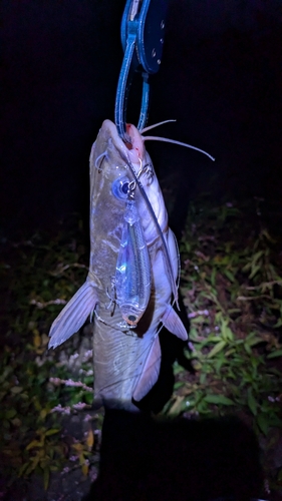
Which is closest to the camera between the leaf at pixel (x=218, y=400) and the fishing lure at pixel (x=131, y=259)? The fishing lure.
How far away from the viewer does the point at (x=48, y=8) sit, in inches? Around 17.9in.
Estimate the distance between the camera and the point at (x=271, y=316). (in inches) Around 29.0in.
Please determine how far apart the leaf at pixel (x=218, y=400) and the fishing lure at pixel (x=131, y=259) are. (in inches) Roughly 13.8in.
How far from the camera would you say the point at (x=54, y=397) is, in inches? About 24.1in.
